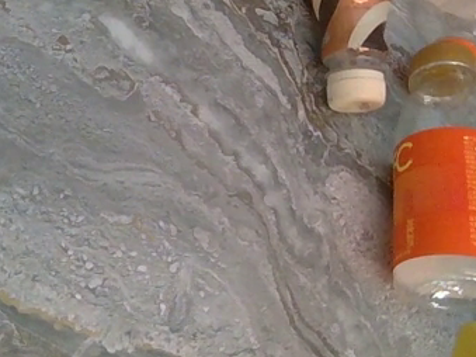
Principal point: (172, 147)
Relative to the point where the closed fingertips meet, find the position of the orange label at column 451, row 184 along the camera axes x forward, y left, z up. Give the answer in centimeters. (18.8, -14.2, 1.6)
